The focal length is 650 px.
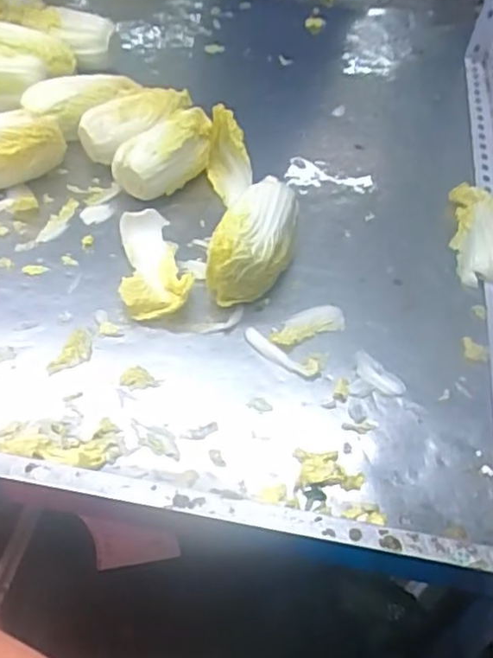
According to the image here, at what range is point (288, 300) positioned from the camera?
639 millimetres

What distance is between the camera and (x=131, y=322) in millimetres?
609

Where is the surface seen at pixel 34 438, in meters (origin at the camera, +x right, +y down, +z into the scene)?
(-0.165, 0.085, 0.495)

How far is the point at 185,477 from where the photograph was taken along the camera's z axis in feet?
1.61

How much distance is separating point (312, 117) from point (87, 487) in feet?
2.07

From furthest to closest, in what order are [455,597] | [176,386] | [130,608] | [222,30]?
[222,30]
[455,597]
[130,608]
[176,386]

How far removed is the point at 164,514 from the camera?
0.46 metres

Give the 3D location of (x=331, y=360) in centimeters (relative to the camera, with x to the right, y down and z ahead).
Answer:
(7.7, 2.9, 58.5)

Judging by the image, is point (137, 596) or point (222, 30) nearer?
point (137, 596)

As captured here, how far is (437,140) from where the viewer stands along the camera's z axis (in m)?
0.86

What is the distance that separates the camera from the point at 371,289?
2.155ft

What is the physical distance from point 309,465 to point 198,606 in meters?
0.27

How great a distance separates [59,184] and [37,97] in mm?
129

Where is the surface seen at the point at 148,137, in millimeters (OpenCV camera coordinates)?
(-109, -211, 726)

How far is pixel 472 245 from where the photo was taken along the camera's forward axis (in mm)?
690

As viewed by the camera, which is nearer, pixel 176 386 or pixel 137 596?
pixel 176 386

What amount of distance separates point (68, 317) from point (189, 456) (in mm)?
199

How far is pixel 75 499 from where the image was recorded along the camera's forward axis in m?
0.47

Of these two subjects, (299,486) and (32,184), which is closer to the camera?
(299,486)

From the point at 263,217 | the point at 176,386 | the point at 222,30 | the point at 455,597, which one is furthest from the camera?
the point at 222,30

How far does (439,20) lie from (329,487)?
895mm

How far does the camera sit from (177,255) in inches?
26.57

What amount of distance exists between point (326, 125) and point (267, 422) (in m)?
0.50
